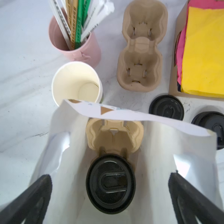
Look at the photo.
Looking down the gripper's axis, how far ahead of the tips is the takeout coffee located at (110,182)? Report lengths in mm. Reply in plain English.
Moving straight along its axis, the tool tip reaches the level of the takeout coffee located at (110,182) after 77 millimetres.

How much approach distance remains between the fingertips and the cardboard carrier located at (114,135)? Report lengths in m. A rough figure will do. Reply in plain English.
Along where the gripper points, the separation between its tips and the cardboard carrier located at (114,135) is 0.16 metres.

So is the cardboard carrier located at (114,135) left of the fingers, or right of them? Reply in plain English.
To grasp the cardboard carrier located at (114,135), the jaws have to slide right.

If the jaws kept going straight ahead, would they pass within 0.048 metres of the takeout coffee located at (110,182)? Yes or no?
No.

